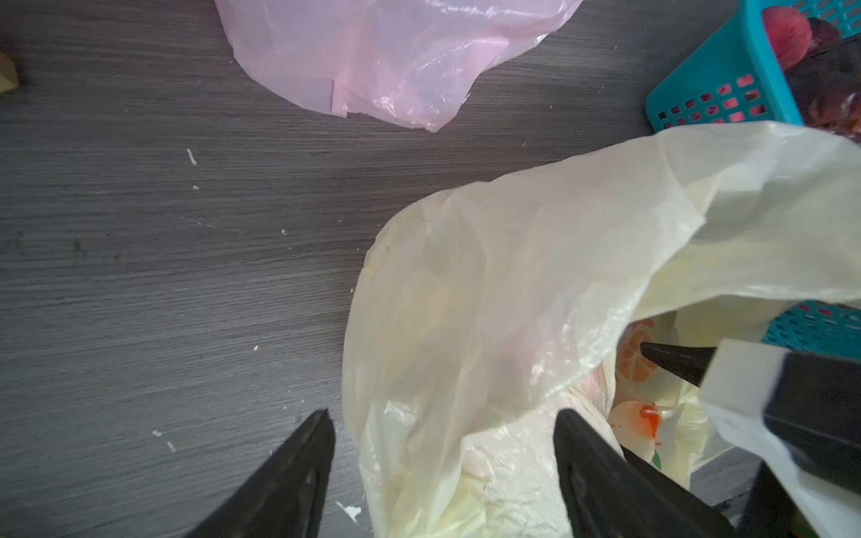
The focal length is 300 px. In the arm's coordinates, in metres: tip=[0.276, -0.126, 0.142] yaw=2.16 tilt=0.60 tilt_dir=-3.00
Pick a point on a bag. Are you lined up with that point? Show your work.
Bag: pixel (390, 60)
Where the gripper would land if lowered straight down: (386, 347)
Gap right in the image: about -0.006 m
Gap up in the image: about 0.163 m
Image right, in the arm's axes = (cos(yaw), sin(yaw)) = (cos(2.16), sin(2.16)) = (-0.556, 0.831)
Image up, in the arm's axes = (-sin(yaw), cos(yaw)) = (-0.831, -0.556)
Move = gap right * image right + gap up * image up = -0.006 * (-0.556, 0.831) + 0.163 * (-0.831, -0.556) = (-0.132, -0.096) m
New position = tip + move = (0.276, -0.126) + (-0.132, -0.096) = (0.144, -0.222) m
Distance to move = sqrt((-0.132)^2 + (-0.096)^2) = 0.163 m
Lined up (within 0.02 m)? 0.163 >= 0.02, so no
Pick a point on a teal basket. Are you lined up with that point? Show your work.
Teal basket: pixel (728, 84)
Where the gripper would land if lowered straight down: (386, 347)
Gap right in the image: about 0.232 m
Gap up in the image: about 0.176 m
Image right, in the arm's axes = (cos(yaw), sin(yaw)) = (cos(2.16), sin(2.16)) = (-0.556, 0.831)
Image up, in the arm's axes = (-sin(yaw), cos(yaw)) = (-0.831, -0.556)
Move = gap right * image right + gap up * image up = 0.232 * (-0.556, 0.831) + 0.176 * (-0.831, -0.556) = (-0.275, 0.095) m
New position = tip + move = (0.276, -0.126) + (-0.275, 0.095) = (0.001, -0.031) m
Distance to move = sqrt((-0.275)^2 + 0.095^2) = 0.291 m
Lined up (within 0.02 m)? 0.291 >= 0.02, so no
